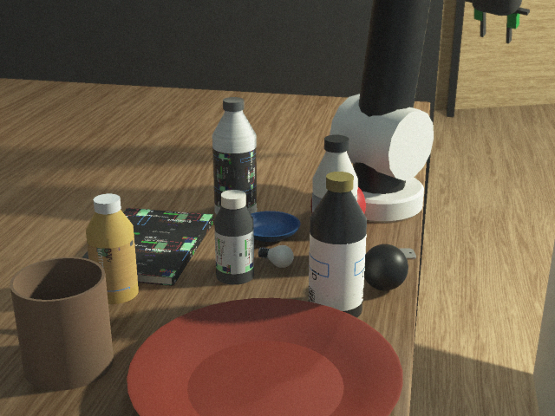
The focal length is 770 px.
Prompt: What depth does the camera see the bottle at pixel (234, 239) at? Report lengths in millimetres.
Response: 937mm

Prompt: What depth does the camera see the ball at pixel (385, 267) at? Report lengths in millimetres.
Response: 916mm

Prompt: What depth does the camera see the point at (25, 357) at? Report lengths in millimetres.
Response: 767mm

